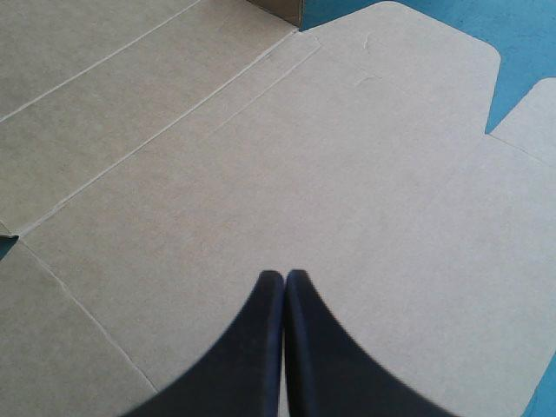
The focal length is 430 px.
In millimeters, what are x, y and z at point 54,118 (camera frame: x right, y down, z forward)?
(-168, -53, 326)

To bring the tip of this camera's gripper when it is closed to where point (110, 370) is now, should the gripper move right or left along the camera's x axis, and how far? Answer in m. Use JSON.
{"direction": "left", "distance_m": 0.090}

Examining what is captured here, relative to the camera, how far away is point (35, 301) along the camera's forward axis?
9.87 inches

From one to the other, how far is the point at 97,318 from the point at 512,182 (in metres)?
0.283

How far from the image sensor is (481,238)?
278 millimetres

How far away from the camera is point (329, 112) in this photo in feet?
1.099

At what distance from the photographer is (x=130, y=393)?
0.226 m

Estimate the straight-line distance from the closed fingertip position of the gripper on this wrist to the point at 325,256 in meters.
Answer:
0.150

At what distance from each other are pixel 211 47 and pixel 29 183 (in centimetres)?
18.1

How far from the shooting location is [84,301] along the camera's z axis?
0.825 ft

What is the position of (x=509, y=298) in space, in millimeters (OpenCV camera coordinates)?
(138, 65, 257)

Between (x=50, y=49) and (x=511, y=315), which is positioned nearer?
(x=511, y=315)

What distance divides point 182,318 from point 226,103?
169 mm

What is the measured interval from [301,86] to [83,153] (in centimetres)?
17.3

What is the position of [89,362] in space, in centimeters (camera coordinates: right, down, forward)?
(-10.1, 9.4, 23.4)

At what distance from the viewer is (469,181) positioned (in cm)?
30.2

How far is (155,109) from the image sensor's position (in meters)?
0.333

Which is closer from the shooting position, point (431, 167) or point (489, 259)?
point (489, 259)

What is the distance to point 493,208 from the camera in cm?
29.0

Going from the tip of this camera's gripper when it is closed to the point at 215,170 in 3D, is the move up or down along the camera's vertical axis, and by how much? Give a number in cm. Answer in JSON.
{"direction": "up", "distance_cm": 4.5}

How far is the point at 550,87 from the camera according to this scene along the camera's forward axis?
1.158 feet

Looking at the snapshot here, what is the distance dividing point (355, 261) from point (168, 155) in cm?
15.1

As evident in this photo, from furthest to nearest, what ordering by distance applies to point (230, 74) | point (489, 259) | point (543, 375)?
point (230, 74) → point (489, 259) → point (543, 375)

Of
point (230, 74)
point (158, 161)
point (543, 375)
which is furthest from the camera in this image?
point (230, 74)

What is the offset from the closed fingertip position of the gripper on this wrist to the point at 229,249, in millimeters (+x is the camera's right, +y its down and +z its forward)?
(-31, 6, 148)

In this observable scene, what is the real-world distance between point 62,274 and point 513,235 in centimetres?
28.3

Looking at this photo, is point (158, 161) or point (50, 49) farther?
point (50, 49)
